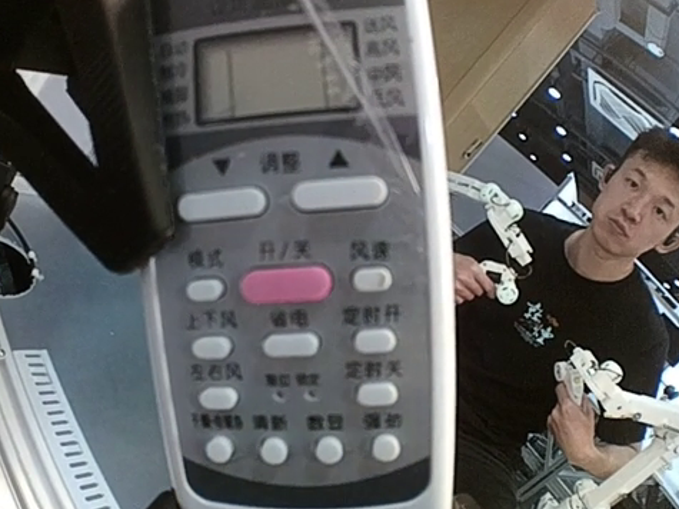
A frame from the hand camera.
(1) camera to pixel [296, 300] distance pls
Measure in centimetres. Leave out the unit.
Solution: 7.6
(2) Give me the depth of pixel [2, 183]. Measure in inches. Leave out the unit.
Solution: 13.5
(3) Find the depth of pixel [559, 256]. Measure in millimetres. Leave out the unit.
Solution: 907
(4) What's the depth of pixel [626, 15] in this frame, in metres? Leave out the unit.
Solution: 3.325
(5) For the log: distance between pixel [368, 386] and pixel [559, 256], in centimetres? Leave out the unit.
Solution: 94.1
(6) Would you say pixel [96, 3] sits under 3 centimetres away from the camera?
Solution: no
